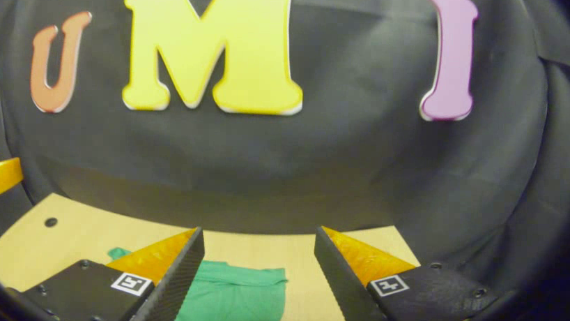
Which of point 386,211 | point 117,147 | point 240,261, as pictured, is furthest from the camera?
point 386,211

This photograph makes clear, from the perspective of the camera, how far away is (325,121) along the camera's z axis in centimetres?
25.3

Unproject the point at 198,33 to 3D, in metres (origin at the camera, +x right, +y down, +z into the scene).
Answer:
(-0.091, -0.154, 0.192)

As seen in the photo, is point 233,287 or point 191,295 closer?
point 191,295

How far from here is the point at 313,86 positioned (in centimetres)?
23.0

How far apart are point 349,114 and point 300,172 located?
0.348 ft

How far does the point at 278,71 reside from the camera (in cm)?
22.0

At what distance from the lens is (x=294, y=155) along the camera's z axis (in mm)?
278

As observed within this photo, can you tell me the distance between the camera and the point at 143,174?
283 millimetres

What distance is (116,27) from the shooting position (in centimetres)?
17.3

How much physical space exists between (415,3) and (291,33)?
17.1 centimetres

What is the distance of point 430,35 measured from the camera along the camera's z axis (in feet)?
0.628

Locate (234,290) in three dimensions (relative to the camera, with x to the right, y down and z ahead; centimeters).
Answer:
(-6.2, 20.9, 25.7)

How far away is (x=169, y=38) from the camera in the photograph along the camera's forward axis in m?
0.191

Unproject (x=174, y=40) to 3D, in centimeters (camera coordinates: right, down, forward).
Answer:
(-12.1, -15.0, 19.2)

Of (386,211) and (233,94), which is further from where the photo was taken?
(386,211)

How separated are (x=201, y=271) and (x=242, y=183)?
0.169 meters

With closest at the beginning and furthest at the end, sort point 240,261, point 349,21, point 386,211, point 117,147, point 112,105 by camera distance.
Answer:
point 349,21 → point 112,105 → point 117,147 → point 240,261 → point 386,211

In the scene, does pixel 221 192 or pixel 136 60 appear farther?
pixel 221 192

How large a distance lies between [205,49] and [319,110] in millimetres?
150

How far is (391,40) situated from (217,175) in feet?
0.963

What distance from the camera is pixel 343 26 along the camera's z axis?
19.6cm

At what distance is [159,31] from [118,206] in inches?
14.28
